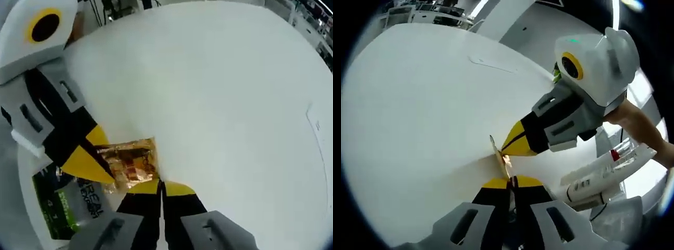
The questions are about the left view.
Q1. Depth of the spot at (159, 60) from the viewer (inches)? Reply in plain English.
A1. By my estimate, the spot at (159, 60) is 7.0 inches from the camera.

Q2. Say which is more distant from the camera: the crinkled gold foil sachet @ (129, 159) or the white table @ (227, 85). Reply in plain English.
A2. Of the crinkled gold foil sachet @ (129, 159) and the white table @ (227, 85), the one farther from the camera is the white table.

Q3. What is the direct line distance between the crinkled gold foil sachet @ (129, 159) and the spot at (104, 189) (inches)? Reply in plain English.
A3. The distance from the crinkled gold foil sachet @ (129, 159) to the spot at (104, 189) is 2.2 inches.

